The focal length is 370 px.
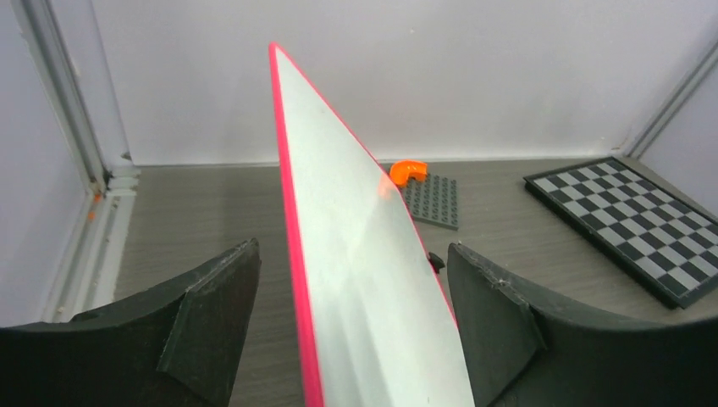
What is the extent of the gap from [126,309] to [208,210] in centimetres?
48.1

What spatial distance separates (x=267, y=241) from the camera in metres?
0.50

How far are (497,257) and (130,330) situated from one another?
55.6cm

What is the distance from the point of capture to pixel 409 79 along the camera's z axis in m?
0.62

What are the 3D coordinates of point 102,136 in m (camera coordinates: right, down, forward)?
(-0.378, -0.102, 0.536)

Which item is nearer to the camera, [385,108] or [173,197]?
[173,197]

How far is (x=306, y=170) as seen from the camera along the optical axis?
260 mm

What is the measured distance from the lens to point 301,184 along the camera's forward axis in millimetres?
237

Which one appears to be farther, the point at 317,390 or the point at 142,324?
the point at 317,390

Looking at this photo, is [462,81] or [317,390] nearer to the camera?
[317,390]

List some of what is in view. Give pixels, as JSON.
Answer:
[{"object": "board", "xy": [365, 280]}]

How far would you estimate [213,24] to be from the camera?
19.09 inches

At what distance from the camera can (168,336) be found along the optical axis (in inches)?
3.11

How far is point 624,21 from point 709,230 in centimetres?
42.0

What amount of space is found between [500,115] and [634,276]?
0.37 meters

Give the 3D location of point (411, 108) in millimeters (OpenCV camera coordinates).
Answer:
(95, -176, 661)

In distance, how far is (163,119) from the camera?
551mm

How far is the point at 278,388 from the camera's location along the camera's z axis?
14.25 inches
